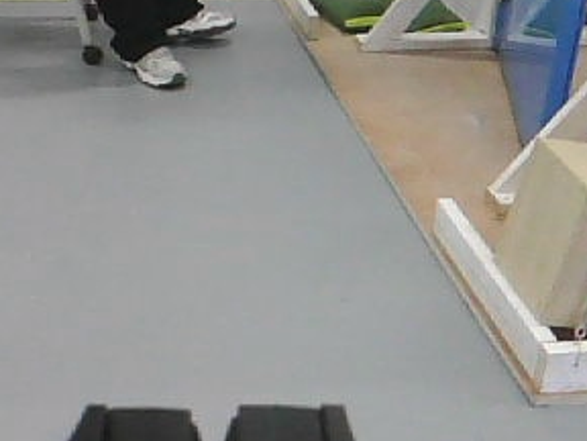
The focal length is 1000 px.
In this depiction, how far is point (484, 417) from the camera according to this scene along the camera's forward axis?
1.57m

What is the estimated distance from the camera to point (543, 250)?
1.65m

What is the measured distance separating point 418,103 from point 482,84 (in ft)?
0.83

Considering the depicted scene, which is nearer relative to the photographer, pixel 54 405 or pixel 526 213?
pixel 54 405

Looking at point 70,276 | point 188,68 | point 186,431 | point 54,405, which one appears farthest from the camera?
point 188,68

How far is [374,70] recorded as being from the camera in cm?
294.0

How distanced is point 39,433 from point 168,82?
1.47 meters

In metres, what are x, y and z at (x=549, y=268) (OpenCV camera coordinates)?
(0.399, 0.075, 1.621)

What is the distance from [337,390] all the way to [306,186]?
747 millimetres

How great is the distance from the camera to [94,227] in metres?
2.03

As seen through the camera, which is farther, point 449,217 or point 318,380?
point 449,217

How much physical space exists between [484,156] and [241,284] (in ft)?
2.71

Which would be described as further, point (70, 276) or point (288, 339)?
point (70, 276)

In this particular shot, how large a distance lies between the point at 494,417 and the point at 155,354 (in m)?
0.55

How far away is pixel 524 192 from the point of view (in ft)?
5.65

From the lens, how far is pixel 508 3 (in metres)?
2.95

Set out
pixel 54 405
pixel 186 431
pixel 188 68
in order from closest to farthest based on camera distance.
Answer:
1. pixel 186 431
2. pixel 54 405
3. pixel 188 68

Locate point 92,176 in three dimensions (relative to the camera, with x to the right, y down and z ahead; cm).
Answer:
(-45.5, -9.9, 225.2)

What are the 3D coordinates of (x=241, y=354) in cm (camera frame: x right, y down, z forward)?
(-8.7, 22.3, 167.1)

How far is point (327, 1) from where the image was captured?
3.35 metres

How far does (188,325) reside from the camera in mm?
1737

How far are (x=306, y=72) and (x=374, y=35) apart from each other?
0.913 ft

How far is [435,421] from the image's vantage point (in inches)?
60.97
